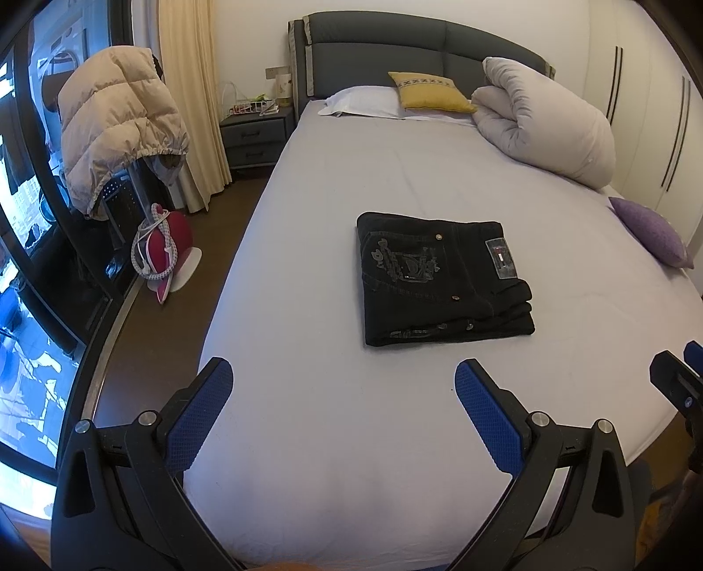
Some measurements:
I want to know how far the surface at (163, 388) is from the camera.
The surface at (163, 388) sits about 72.8 cm away.

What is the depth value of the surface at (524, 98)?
Somewhere near 69.3 cm.

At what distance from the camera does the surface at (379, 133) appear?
It's roughly 88.7 cm from the lens.

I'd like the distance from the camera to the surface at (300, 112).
It's roughly 150.6 cm from the lens.

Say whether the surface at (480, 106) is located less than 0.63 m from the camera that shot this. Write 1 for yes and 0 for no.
0

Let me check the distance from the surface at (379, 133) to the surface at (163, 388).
Roughly 119.5 cm in a straight line.

